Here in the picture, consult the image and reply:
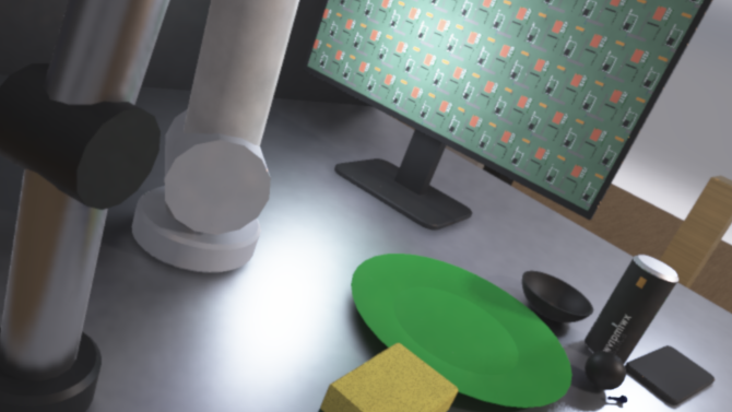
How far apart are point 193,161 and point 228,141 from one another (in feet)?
0.125

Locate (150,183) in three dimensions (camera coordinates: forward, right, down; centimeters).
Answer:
(72.8, -27.5, -2.9)

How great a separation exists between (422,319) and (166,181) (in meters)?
0.316

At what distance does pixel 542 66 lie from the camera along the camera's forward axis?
2.807 feet

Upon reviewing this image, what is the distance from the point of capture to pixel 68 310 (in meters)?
0.354

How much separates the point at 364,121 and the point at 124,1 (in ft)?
3.601

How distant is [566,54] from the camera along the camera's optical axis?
0.835m

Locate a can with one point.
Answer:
(632, 307)

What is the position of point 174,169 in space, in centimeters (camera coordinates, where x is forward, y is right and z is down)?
(54.3, -18.2, -3.4)

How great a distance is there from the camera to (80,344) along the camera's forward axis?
40.6cm

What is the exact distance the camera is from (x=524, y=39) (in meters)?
0.864

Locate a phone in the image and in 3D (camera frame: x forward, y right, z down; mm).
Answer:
(670, 374), at (746, 381, 210)

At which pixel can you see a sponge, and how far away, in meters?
(387,403), 0.470 meters

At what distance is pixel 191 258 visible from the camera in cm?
58.1

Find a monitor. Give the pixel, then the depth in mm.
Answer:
(504, 47), 883 mm

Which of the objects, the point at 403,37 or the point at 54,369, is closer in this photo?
the point at 54,369

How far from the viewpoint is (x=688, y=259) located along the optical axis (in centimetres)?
223.3

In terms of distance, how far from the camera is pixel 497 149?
35.88 inches

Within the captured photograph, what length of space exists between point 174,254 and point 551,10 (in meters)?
0.624
